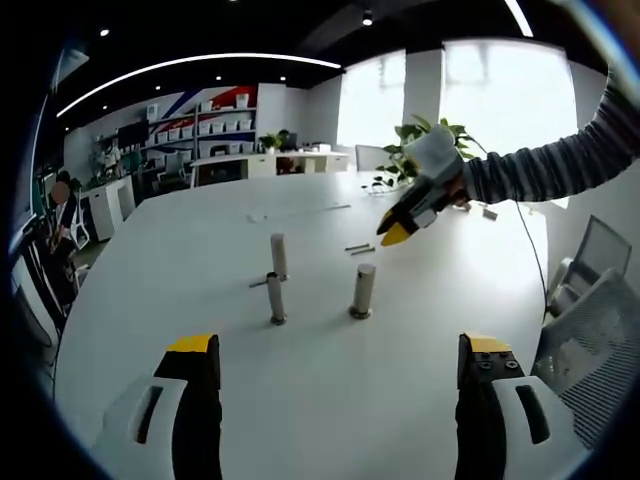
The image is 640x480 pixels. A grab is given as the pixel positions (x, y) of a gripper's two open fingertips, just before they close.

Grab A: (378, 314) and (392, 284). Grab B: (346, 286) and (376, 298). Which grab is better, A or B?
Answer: B

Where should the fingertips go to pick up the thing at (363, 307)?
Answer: [[338, 282], [389, 296]]

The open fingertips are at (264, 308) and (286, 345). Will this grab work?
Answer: No

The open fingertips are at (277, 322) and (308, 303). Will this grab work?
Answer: No

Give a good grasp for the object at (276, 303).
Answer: [[261, 308], [289, 291]]

